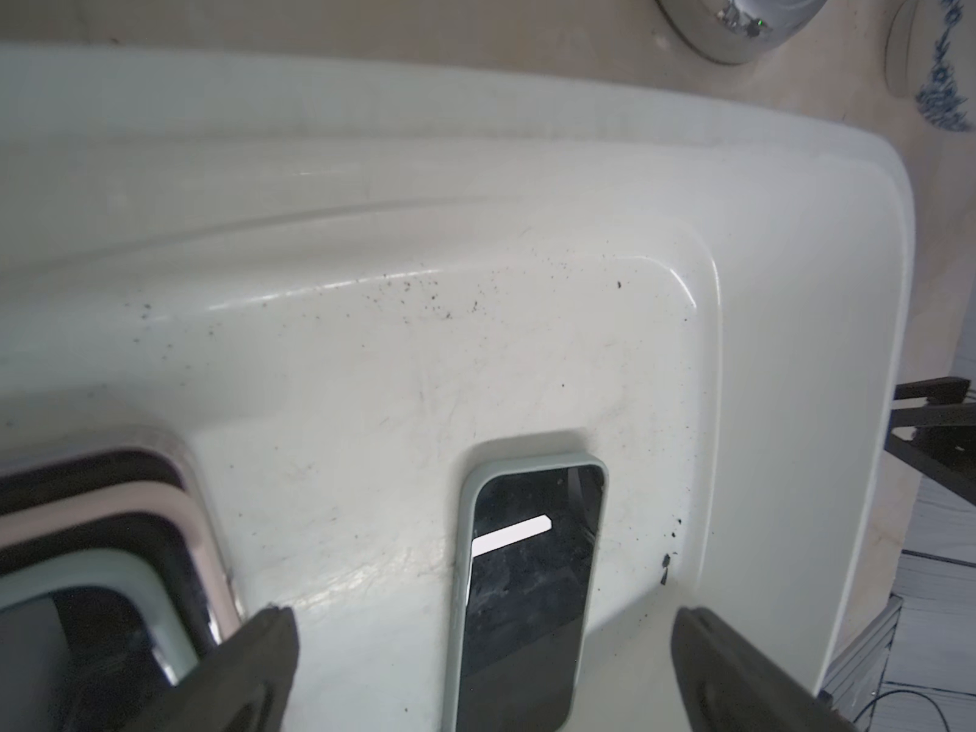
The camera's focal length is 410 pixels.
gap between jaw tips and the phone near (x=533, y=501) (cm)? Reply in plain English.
Around 9.1 cm to the phone near (x=533, y=501).

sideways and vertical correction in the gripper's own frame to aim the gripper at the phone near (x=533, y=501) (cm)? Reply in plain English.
Move the gripper 2.7 cm right and 3.7 cm down.

